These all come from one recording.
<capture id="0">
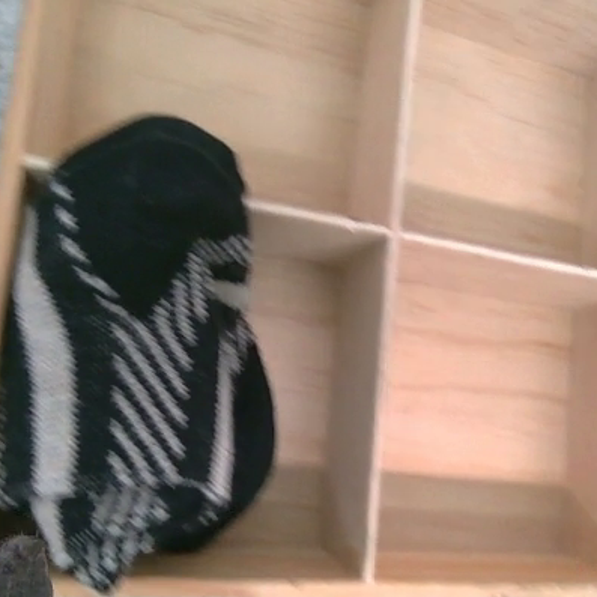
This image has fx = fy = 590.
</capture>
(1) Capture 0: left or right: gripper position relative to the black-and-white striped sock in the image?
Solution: Right.
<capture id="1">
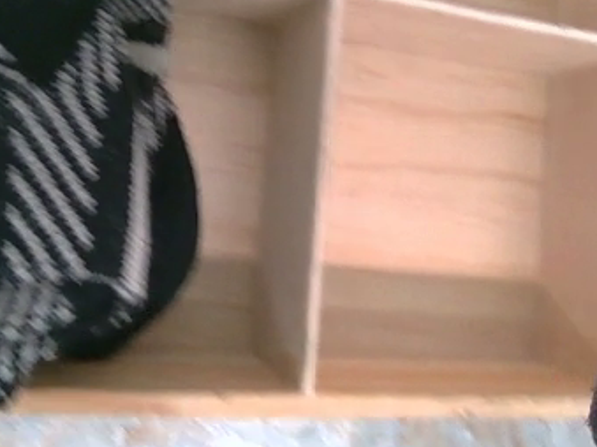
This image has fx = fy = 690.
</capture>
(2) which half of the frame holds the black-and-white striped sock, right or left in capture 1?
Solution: Left.
